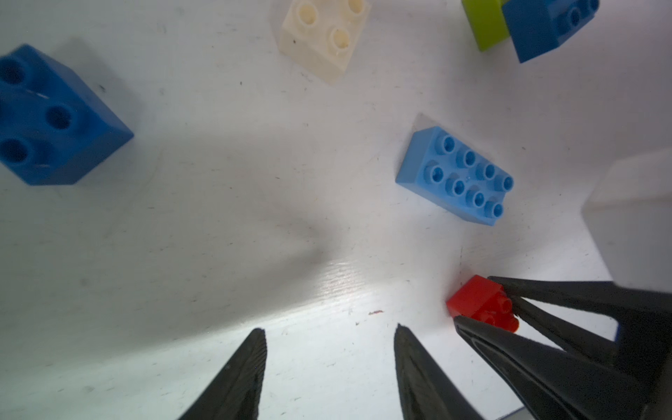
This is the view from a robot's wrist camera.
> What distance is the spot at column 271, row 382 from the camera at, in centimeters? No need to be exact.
Somewhere near 13 cm.
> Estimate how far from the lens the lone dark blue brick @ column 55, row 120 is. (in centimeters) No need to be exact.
Around 8 cm.
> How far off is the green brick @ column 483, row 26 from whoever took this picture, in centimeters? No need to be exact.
Roughly 14 cm from the viewpoint.
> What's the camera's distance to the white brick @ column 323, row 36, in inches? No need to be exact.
The white brick @ column 323, row 36 sits about 4 in away.
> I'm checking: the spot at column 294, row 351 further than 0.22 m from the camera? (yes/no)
no
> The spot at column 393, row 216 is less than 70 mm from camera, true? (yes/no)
no
